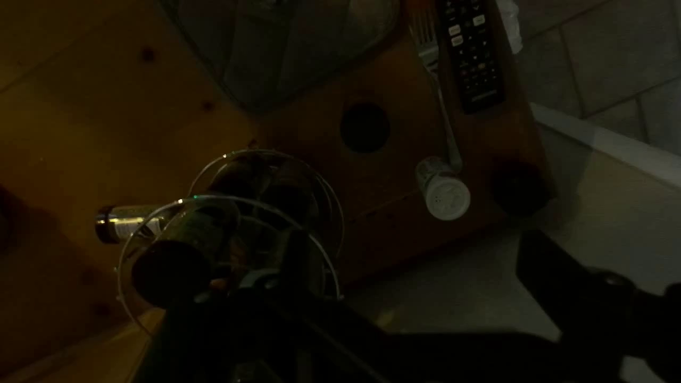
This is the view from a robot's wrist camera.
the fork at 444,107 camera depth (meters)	0.423
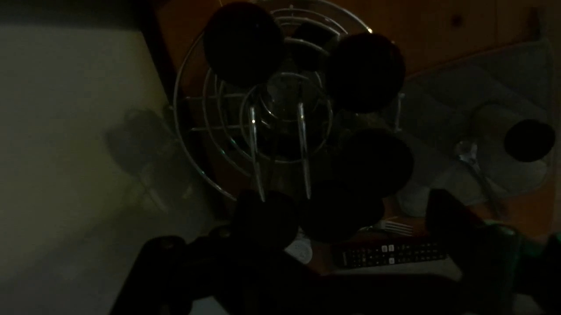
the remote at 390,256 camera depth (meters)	0.476
